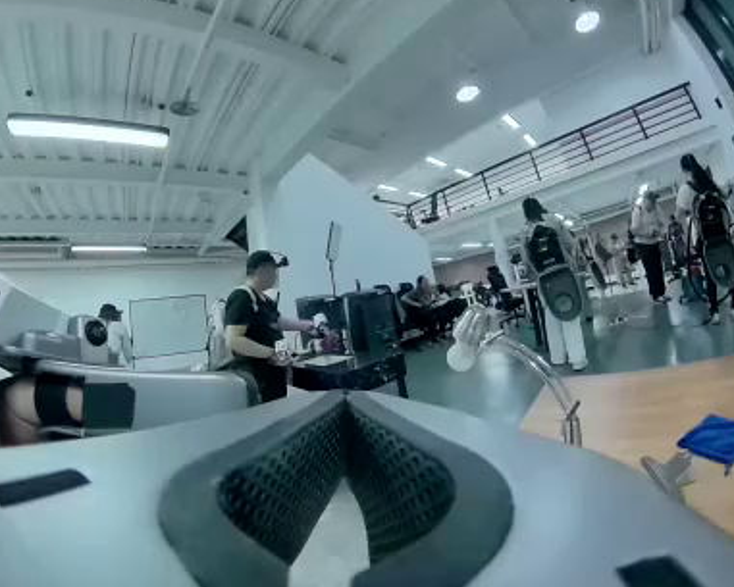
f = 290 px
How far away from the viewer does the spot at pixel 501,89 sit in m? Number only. 5.21
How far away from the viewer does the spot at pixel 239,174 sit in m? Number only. 3.16
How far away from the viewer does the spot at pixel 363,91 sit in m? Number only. 1.81
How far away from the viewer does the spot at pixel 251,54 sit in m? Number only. 1.33
